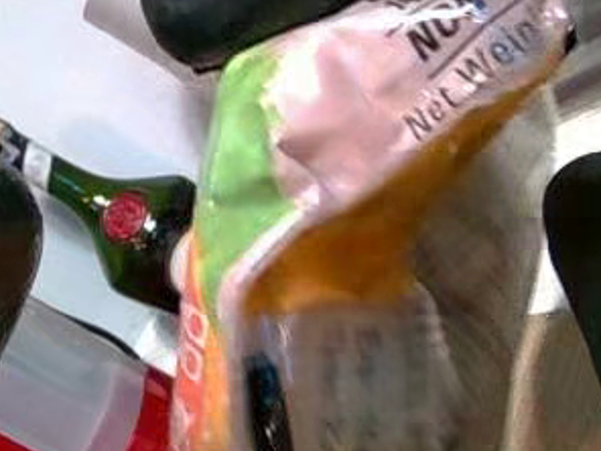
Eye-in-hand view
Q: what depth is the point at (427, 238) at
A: Approx. 4.0 inches
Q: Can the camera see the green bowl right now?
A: No
